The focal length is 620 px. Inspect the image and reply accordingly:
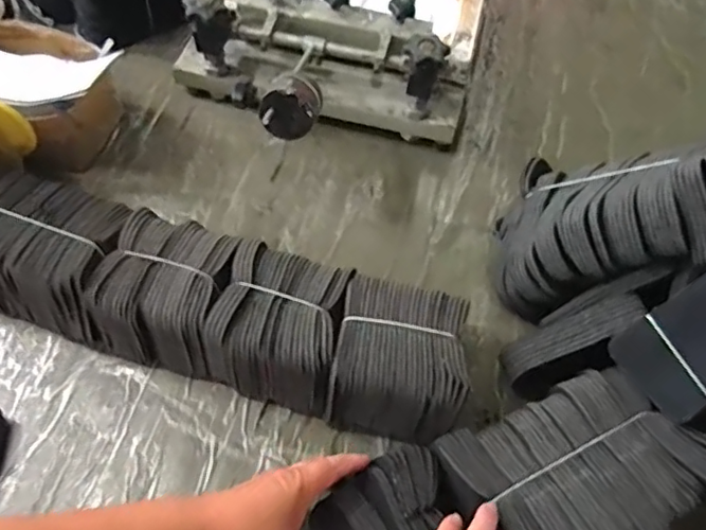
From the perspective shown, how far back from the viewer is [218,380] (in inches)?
24.20

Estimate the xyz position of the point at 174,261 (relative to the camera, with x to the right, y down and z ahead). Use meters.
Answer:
(-0.172, -0.004, 0.595)

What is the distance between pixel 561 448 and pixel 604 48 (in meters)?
0.640

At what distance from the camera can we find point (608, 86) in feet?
2.814

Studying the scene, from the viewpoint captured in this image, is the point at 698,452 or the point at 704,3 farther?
the point at 704,3

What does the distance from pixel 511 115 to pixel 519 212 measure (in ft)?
0.708

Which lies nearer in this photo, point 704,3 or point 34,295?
point 34,295

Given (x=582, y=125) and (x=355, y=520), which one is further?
(x=582, y=125)

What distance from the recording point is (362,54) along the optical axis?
73.2cm

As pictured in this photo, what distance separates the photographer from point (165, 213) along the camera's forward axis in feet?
2.353

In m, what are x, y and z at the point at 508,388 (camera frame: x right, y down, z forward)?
(0.159, 0.126, 0.634)

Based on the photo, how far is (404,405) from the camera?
21.47 inches

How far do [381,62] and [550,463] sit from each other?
1.552 ft

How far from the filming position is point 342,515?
0.490 m

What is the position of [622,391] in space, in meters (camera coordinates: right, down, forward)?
(0.242, 0.113, 0.554)

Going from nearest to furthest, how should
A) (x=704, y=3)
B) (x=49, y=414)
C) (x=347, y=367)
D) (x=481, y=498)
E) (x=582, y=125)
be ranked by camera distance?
1. (x=481, y=498)
2. (x=347, y=367)
3. (x=49, y=414)
4. (x=582, y=125)
5. (x=704, y=3)

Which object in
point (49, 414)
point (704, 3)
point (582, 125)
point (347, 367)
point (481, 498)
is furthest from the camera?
point (704, 3)

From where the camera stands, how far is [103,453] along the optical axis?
1.874 feet

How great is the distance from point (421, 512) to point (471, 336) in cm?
21.7

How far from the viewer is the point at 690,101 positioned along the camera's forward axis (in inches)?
32.72

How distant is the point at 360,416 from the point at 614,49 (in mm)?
671

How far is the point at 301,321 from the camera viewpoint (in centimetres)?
56.1

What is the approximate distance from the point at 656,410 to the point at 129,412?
48.1cm
